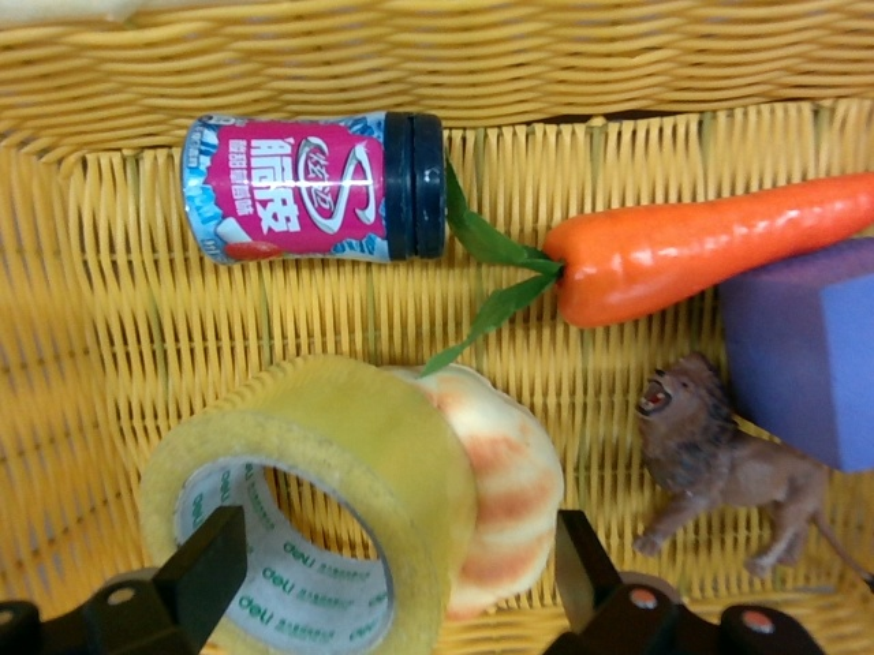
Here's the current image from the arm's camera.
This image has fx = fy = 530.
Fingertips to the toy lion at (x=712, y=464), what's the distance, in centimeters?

Something like 12.0 cm.

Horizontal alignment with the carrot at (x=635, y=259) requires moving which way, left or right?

Looks like right.

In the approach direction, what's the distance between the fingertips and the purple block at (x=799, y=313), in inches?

It's 0.5 in.

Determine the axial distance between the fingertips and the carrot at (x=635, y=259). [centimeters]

2.1 cm along the approach axis.

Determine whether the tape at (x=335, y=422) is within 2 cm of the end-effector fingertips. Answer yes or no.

no

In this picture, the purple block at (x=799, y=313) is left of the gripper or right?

It's right for the purple block at (x=799, y=313).

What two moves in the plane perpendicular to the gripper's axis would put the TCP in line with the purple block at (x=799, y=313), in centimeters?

It's 12.7 cm to the right and 6.4 cm up.

